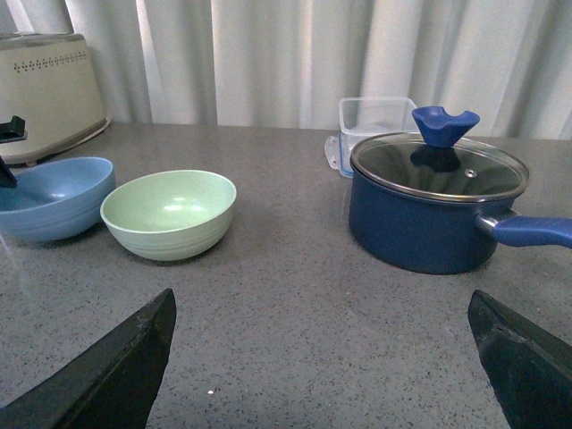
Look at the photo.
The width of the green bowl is 12.4 cm.
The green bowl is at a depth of 42.3 cm.
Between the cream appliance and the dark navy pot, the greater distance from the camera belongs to the cream appliance.
